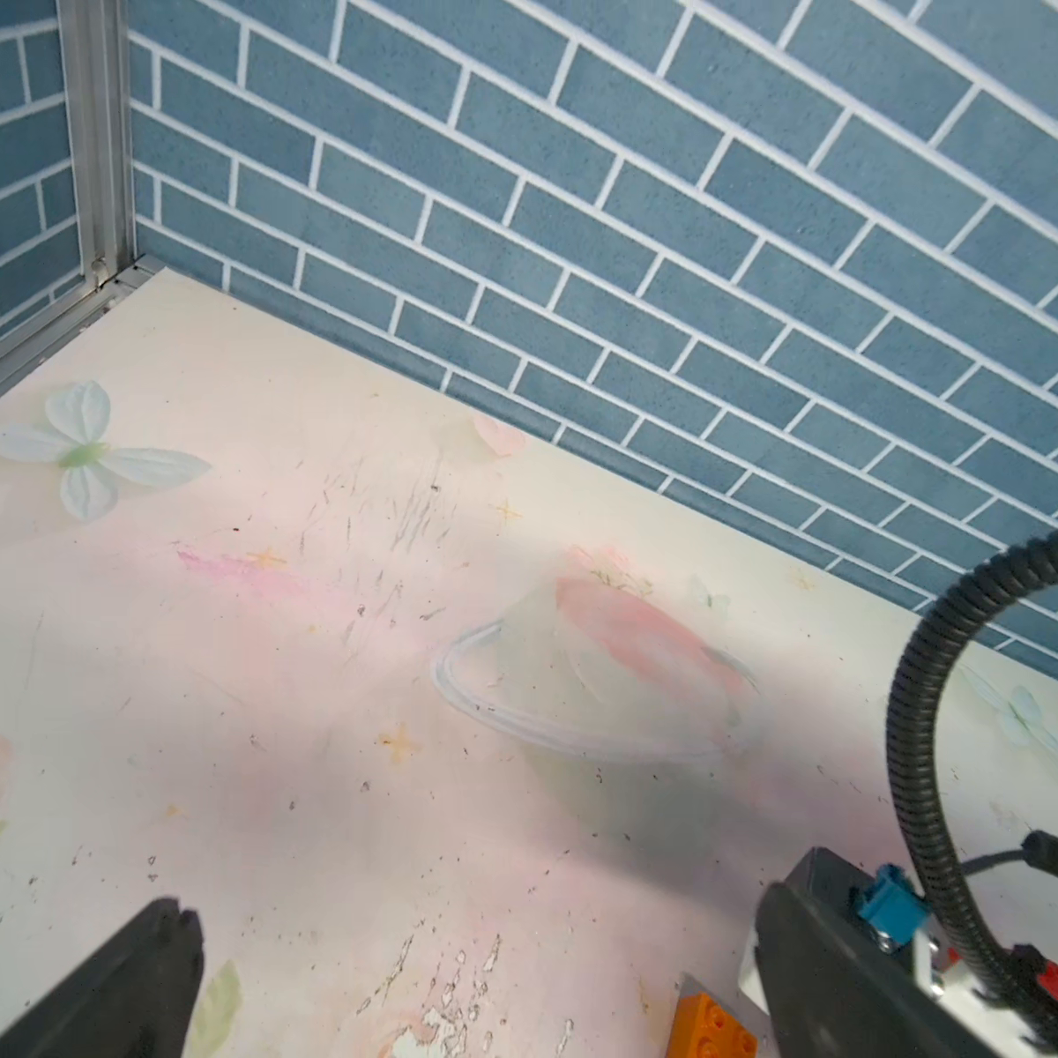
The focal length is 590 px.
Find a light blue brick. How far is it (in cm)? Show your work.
Pixel: (504, 122)
Edge pixels: (464, 99), (604, 181)
Span in the image = sqrt((604 - 464)^2 + (181 - 99)^2) = 162 px
Actual span ≈ 11.4 cm
Depth = focal length * actual span / span in the image = 590 * 11.4 / 162 = 41.5 cm
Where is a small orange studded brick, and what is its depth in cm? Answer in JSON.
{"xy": [698, 1023], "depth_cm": 27.8}
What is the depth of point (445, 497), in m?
0.454
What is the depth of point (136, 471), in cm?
36.6
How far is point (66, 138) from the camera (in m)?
0.439
